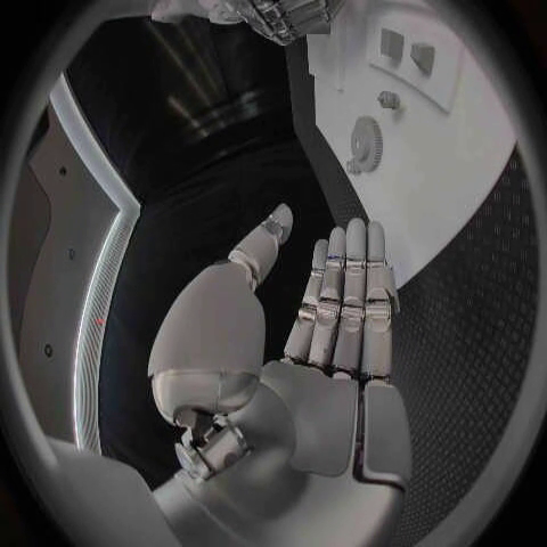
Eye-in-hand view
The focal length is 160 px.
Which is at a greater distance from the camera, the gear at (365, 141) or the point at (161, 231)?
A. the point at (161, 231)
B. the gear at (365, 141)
A. the point at (161, 231)
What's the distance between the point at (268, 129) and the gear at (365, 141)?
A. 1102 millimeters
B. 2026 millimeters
A. 1102 millimeters
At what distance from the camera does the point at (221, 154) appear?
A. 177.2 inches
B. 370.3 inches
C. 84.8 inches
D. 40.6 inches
D. 40.6 inches
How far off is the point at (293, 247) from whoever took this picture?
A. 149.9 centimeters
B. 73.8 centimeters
B. 73.8 centimeters
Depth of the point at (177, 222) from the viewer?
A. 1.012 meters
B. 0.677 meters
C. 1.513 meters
A. 1.012 meters
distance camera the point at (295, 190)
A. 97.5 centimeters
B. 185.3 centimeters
A. 97.5 centimeters
